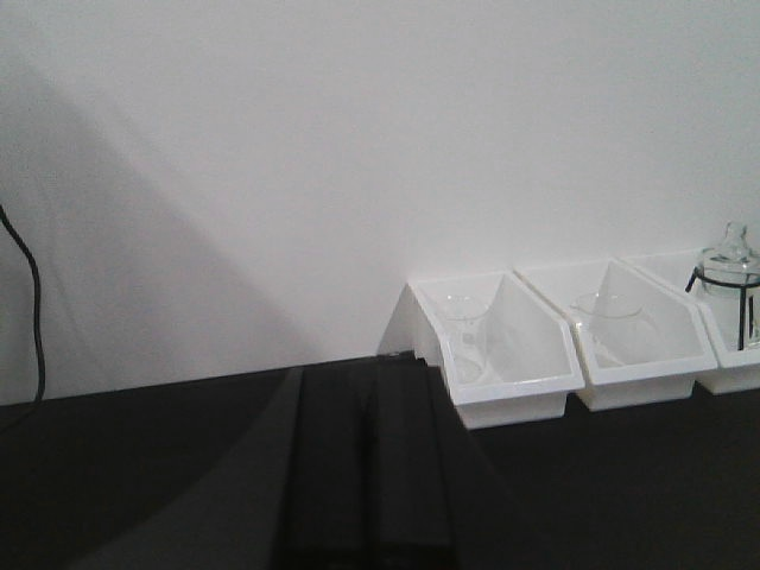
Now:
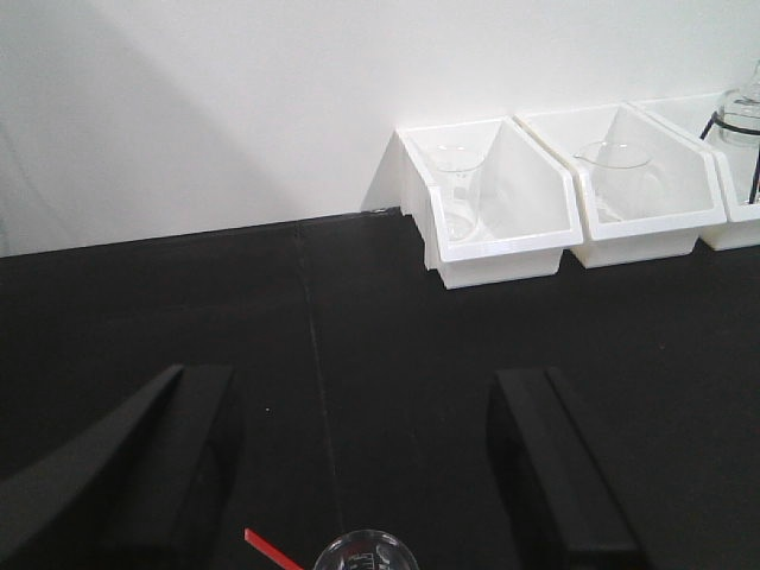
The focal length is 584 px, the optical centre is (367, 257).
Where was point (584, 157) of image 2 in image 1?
[580, 307]
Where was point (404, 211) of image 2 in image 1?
[417, 355]
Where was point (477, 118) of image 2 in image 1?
[482, 271]
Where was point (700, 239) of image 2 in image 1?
[697, 383]
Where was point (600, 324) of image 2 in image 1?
[607, 467]
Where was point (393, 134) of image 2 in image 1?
[405, 285]
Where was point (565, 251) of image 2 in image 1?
[570, 394]
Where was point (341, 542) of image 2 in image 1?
out of view
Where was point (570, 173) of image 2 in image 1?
[567, 323]
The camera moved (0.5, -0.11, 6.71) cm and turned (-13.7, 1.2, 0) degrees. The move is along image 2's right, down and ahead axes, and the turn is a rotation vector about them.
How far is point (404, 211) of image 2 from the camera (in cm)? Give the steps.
In image 1: (417, 355)
Lens distortion: small
Without the rotation = (417, 355) rotated by (13.7, -1.2, 0) degrees = (404, 214)
Disparity in y = 214 - 211 = 3 px, too small to triangulate
Depth ≈ 79.5 cm
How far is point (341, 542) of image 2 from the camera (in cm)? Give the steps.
In image 1: out of view, so can't triangulate
Depth ≈ 33.9 cm
